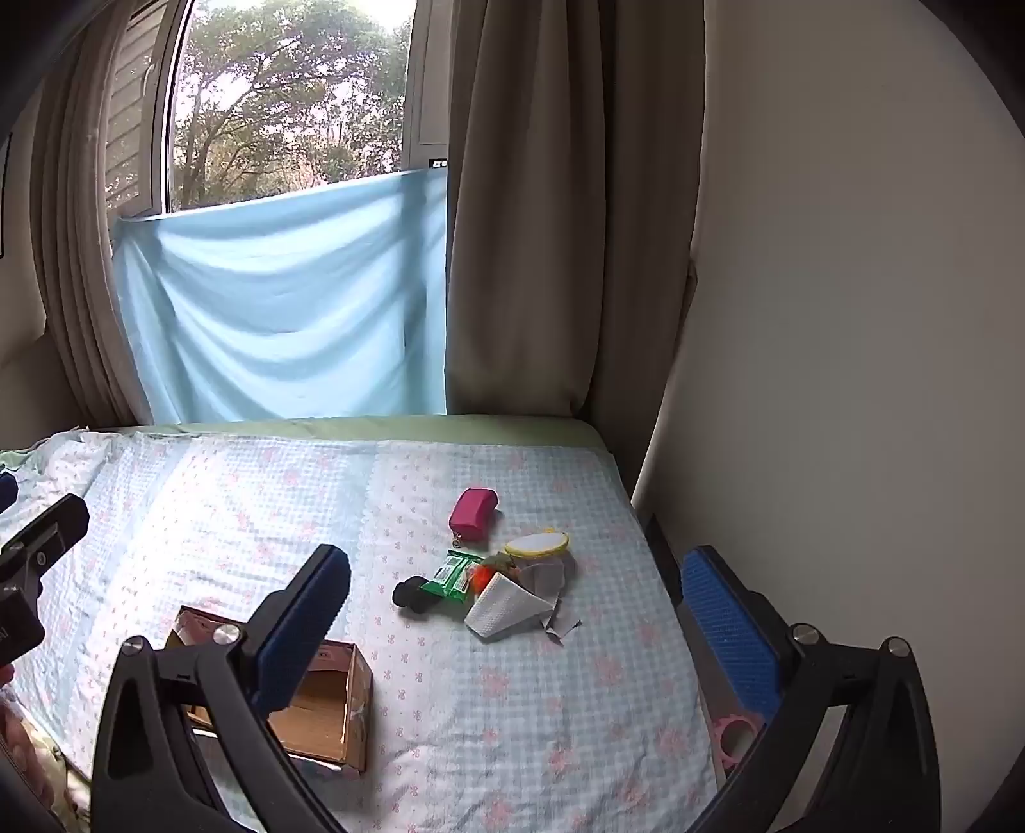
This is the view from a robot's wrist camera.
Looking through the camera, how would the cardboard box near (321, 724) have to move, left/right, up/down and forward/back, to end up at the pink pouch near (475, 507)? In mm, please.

202mm right, 279mm up and 318mm forward.

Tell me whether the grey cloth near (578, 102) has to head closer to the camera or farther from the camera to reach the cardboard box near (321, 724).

Closer.

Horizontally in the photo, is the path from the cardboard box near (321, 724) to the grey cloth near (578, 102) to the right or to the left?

Right.

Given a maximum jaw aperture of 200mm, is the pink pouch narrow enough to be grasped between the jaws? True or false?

True.

